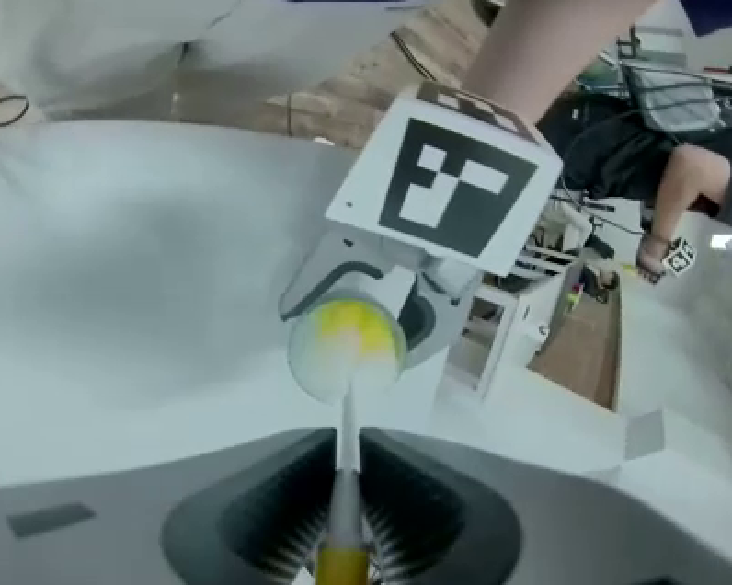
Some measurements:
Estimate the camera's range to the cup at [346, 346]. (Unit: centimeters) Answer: Around 17.5 centimeters
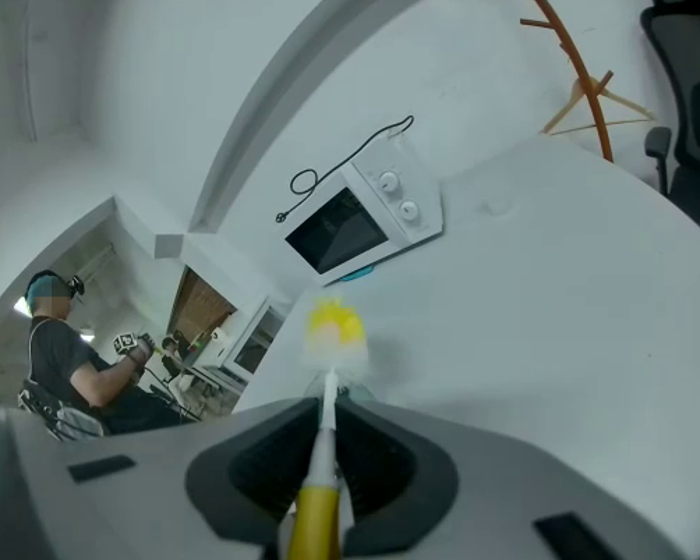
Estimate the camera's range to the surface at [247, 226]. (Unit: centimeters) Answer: Around 124.1 centimeters
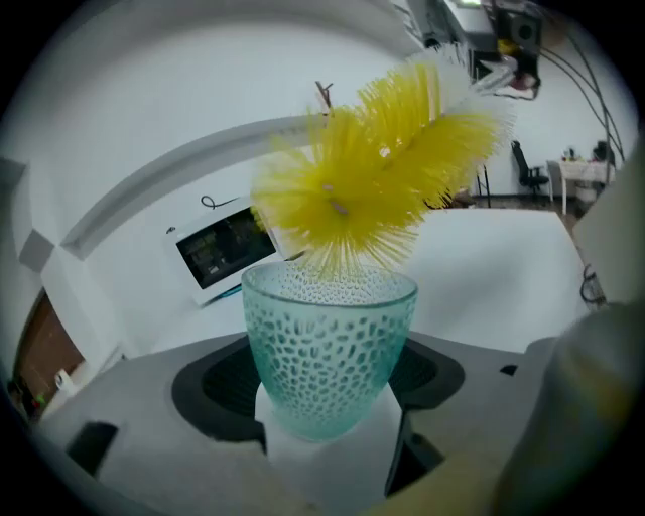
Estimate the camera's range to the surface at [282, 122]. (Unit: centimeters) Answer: Around 73.1 centimeters
